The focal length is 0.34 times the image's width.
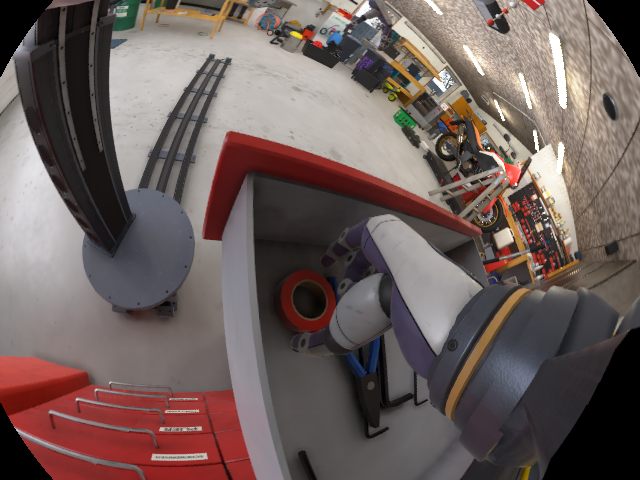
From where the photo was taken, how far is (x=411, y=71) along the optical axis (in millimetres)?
4492

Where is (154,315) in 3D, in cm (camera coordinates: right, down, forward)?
(-69.3, 31.6, 68.1)

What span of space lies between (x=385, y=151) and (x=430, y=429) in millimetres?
2909

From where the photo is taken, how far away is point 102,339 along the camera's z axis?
490 mm

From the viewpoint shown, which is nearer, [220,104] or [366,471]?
[366,471]

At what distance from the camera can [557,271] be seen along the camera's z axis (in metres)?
2.210

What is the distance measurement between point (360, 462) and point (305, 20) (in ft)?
23.437

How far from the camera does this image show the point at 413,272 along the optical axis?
8.2cm

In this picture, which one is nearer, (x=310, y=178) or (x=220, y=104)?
(x=310, y=178)

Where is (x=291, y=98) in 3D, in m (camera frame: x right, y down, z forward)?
(-0.307, -1.525, 1.973)

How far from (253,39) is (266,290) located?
13.948 feet

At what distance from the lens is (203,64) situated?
56.40 inches

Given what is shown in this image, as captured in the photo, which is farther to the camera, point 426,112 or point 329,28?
point 426,112

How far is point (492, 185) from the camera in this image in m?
2.082

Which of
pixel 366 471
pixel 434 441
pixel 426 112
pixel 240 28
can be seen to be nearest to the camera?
pixel 366 471

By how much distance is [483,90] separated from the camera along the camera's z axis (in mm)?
4540

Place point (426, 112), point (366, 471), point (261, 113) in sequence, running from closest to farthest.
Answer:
point (366, 471), point (261, 113), point (426, 112)

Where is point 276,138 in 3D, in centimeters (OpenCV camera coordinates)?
(-34.1, -79.6, 154.6)

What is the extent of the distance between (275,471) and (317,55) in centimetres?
479.0

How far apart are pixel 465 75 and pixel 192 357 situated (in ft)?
30.100

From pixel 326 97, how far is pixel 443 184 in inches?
97.08

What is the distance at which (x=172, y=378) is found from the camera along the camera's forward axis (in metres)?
0.608

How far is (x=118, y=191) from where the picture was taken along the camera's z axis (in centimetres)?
41.3
